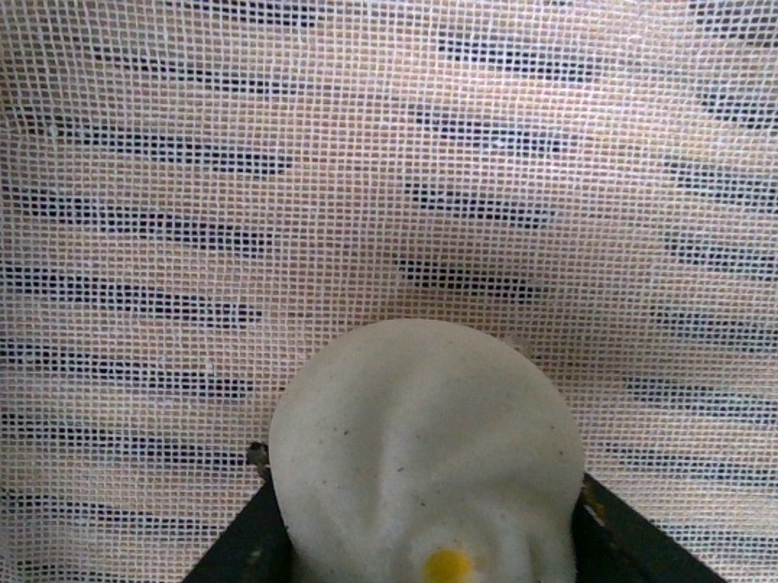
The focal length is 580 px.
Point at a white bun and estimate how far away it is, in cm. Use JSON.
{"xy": [427, 499], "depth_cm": 7.3}
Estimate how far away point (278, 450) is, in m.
0.082
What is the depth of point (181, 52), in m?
0.097
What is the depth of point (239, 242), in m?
0.104
